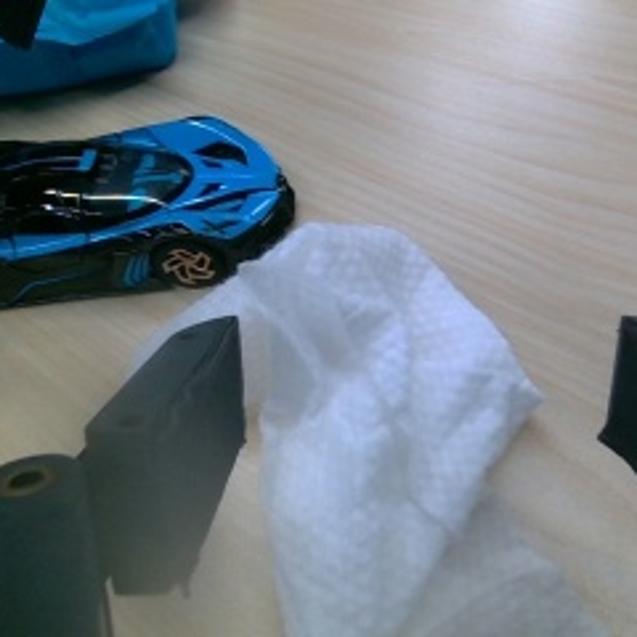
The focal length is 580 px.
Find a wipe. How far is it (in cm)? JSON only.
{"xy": [391, 391], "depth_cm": 13.4}
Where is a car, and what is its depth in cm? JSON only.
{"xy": [6, 224], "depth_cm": 18.8}
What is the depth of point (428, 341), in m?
0.149
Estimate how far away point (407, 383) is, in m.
0.136
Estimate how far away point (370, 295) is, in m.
0.140
